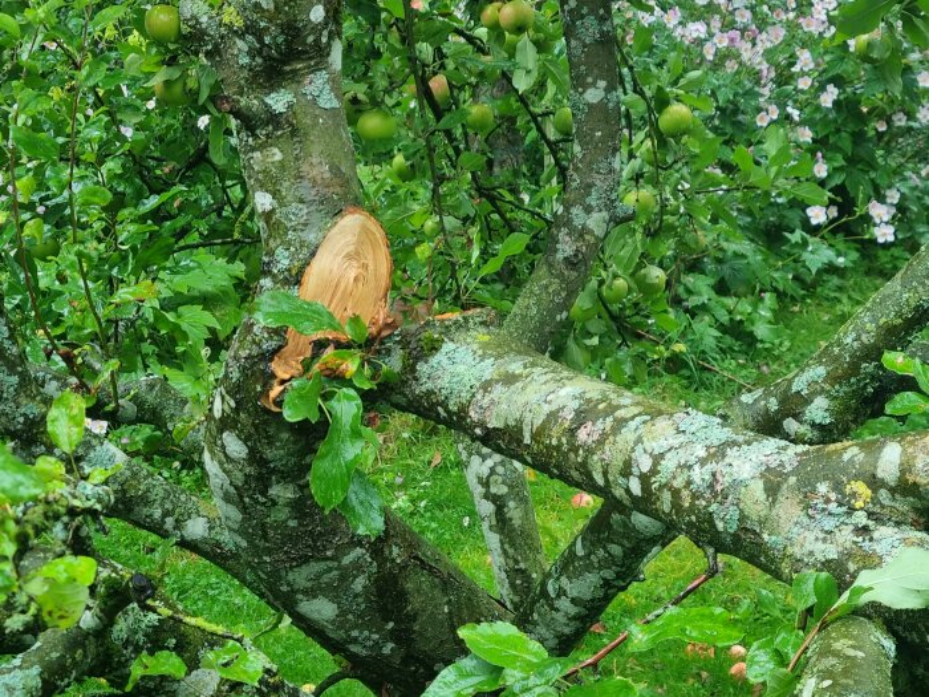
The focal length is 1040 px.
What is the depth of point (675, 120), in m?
2.240
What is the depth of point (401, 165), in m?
2.361
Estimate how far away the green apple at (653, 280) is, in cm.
229.1
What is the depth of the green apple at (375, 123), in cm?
212.9
